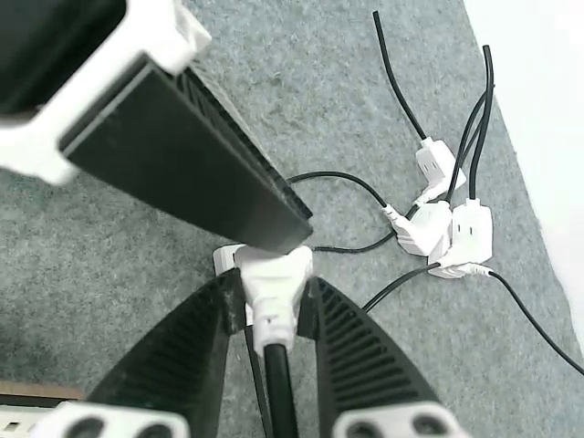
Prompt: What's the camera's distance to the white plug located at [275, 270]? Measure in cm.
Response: Depth: 12.9 cm.

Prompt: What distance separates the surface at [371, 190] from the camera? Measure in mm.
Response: Depth: 371 mm.

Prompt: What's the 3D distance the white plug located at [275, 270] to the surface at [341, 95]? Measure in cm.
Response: approx 30.0 cm

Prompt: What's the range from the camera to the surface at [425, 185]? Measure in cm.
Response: 42.2 cm or so.

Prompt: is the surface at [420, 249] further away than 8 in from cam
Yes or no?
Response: Yes.

